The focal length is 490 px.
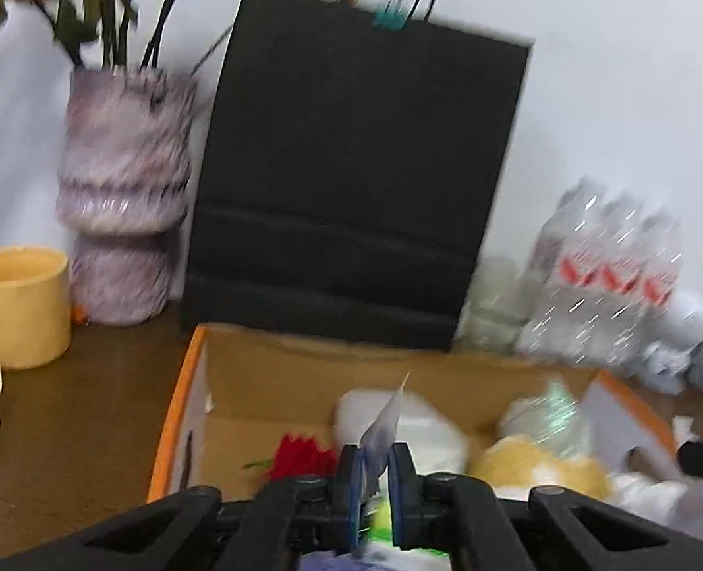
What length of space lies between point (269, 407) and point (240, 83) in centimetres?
26.1

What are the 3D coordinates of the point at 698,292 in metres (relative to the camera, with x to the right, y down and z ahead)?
(0.505, -0.002, 0.590)

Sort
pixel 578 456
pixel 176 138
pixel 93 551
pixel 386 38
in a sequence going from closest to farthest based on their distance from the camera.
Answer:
pixel 93 551, pixel 578 456, pixel 386 38, pixel 176 138

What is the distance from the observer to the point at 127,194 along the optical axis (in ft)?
1.281

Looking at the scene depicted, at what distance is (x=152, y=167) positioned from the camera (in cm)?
39.4

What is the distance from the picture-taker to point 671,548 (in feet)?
0.187

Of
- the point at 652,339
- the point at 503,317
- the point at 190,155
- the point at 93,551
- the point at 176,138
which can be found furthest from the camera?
the point at 652,339

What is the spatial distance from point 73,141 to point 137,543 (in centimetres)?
40.1

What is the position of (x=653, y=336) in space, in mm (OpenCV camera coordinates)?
(402, 60, 565)

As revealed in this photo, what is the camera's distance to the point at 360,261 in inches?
16.97

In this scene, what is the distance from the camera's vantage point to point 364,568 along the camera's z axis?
21.0 centimetres

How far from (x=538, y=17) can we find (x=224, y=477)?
53.9 cm

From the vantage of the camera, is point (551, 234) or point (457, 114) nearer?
point (457, 114)

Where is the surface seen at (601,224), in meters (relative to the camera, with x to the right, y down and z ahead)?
(0.287, -0.076, 0.515)

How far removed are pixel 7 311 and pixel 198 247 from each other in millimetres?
175

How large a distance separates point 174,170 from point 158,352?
0.163m

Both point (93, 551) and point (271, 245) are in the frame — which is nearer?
point (93, 551)

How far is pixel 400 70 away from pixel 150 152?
0.221 meters

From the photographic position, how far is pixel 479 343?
531 millimetres

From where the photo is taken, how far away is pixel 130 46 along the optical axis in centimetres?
45.3

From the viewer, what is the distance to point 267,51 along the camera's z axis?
37.4 cm

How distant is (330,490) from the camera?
0.329 feet

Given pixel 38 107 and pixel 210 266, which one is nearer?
pixel 210 266
